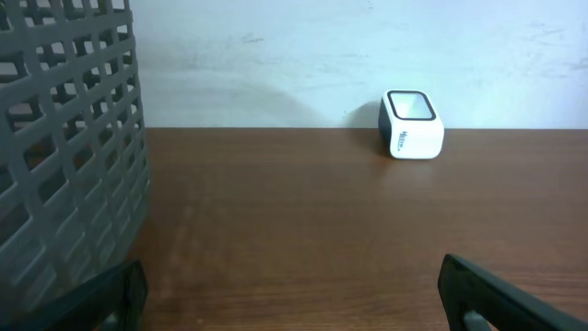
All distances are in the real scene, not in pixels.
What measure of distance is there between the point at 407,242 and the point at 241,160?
0.943 feet

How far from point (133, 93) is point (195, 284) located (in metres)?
0.209

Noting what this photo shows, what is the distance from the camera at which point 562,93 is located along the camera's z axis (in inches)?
24.32

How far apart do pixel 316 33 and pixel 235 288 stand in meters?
0.454

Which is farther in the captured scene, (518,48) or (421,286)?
(518,48)

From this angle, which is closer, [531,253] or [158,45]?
[531,253]

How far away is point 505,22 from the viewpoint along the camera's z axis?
54.6 cm

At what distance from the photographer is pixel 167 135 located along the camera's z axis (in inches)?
22.86

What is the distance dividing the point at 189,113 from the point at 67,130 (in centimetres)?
42.3

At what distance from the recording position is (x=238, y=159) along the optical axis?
507 mm

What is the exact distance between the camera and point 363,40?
0.555 meters

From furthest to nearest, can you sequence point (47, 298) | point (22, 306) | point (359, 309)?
point (359, 309) > point (47, 298) > point (22, 306)

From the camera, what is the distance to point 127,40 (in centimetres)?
29.9

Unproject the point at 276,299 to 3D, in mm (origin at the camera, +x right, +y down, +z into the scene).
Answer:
(-16, 125, 279)

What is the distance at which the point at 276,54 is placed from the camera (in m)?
0.564

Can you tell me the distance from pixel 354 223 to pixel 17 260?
1.017 ft

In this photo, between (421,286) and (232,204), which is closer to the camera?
(421,286)

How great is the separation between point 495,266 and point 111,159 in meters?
0.403

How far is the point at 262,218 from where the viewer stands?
1.241 ft

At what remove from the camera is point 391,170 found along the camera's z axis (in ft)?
1.601

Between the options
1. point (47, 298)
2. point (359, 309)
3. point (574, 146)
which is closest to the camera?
point (47, 298)

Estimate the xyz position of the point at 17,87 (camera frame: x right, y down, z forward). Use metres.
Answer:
(-0.148, -0.042, 0.159)

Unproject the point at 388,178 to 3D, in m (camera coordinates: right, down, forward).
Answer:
(0.147, 0.020, 0.465)
